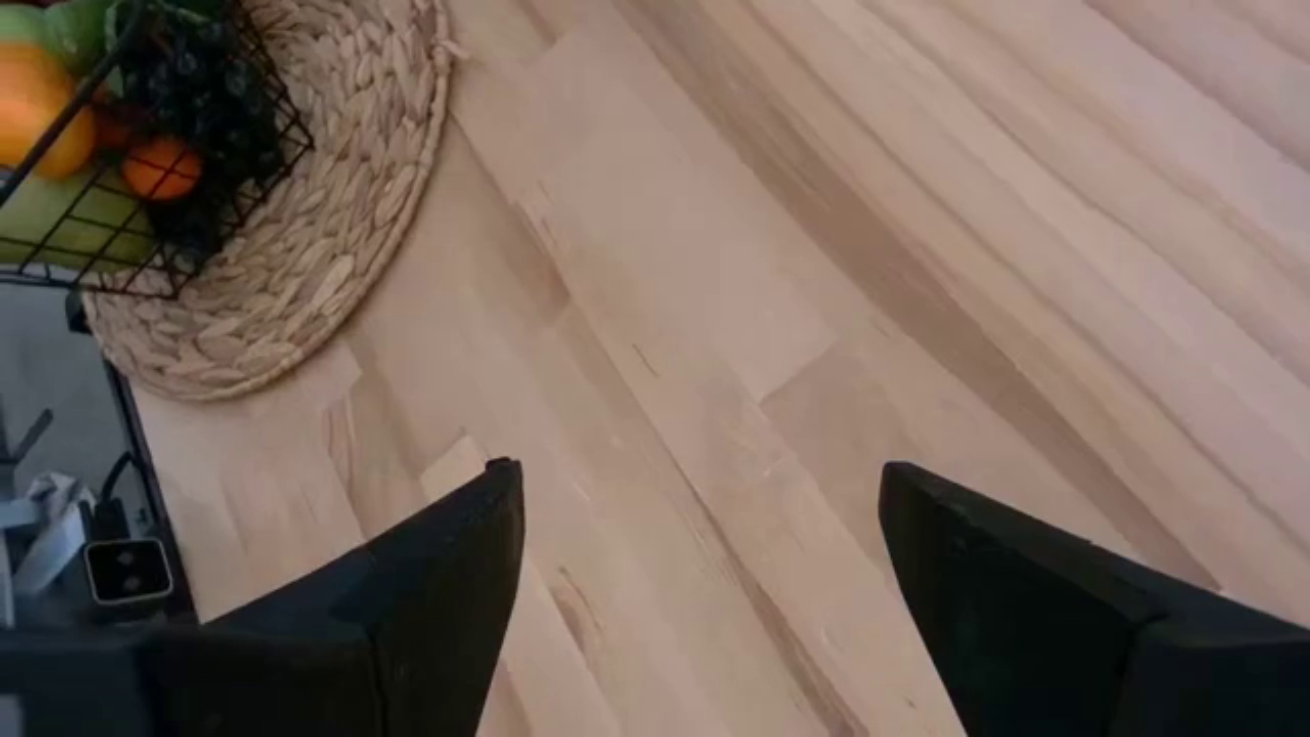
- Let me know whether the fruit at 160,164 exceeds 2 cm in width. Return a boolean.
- true
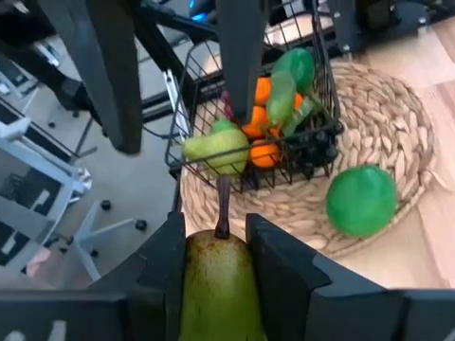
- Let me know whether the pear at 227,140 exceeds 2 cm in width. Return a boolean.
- true
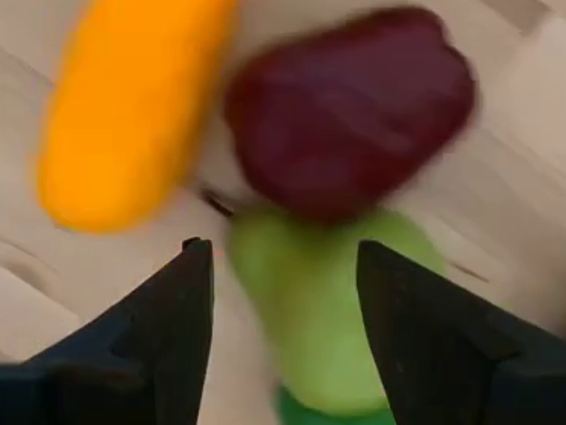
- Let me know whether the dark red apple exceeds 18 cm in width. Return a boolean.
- false
